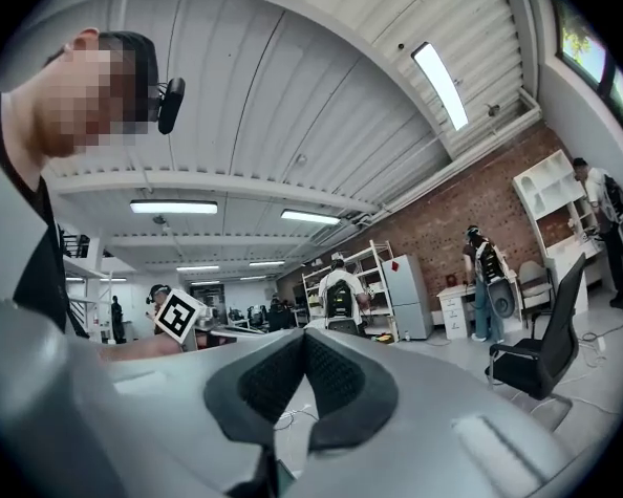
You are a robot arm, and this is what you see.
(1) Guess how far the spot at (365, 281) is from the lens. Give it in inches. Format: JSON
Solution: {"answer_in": 147}
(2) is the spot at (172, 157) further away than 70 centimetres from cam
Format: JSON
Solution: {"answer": true}
